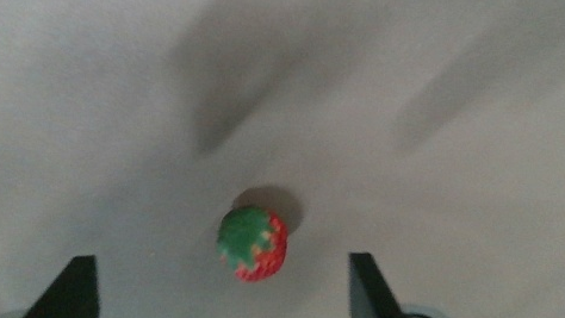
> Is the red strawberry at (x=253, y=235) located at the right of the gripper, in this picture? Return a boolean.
True
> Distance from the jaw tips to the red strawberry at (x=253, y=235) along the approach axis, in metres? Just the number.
0.033
